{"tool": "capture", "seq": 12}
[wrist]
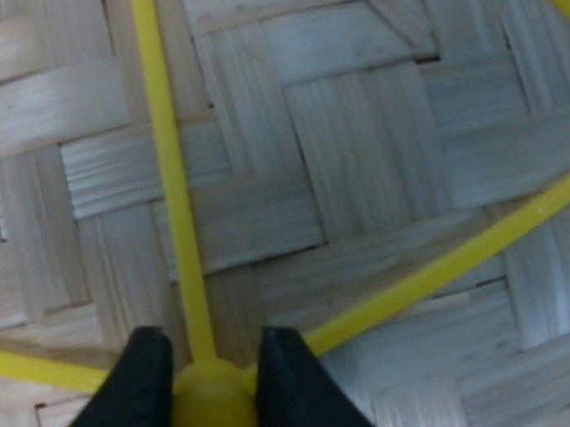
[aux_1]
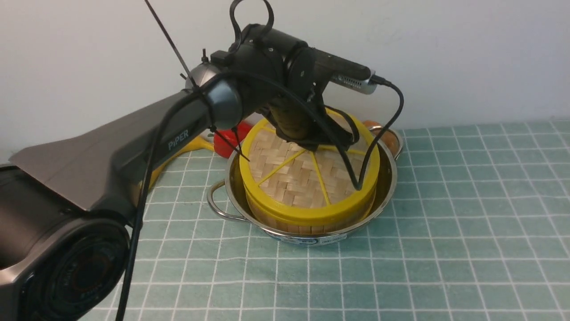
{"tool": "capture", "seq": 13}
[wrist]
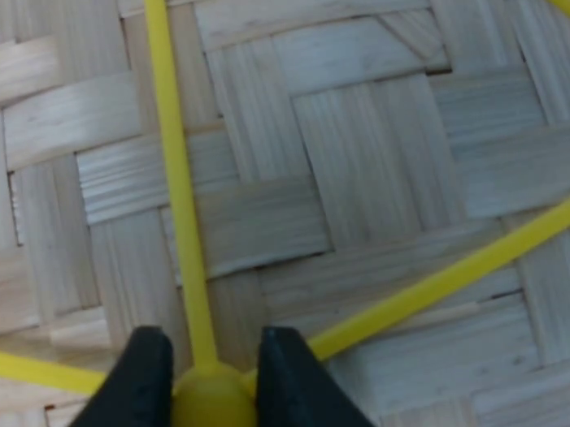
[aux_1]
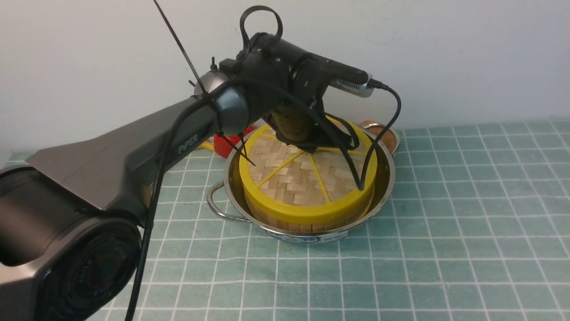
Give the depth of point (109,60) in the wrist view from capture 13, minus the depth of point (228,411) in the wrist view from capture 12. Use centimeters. 3.0 centimeters
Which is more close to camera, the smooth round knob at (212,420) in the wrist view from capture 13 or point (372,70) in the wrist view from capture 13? The smooth round knob at (212,420) in the wrist view from capture 13
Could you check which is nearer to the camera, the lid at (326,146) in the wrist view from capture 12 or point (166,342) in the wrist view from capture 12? Point (166,342) in the wrist view from capture 12
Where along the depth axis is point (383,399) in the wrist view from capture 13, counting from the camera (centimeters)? Around 12.6 centimeters
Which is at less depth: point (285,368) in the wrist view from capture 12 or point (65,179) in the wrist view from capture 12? Point (285,368) in the wrist view from capture 12
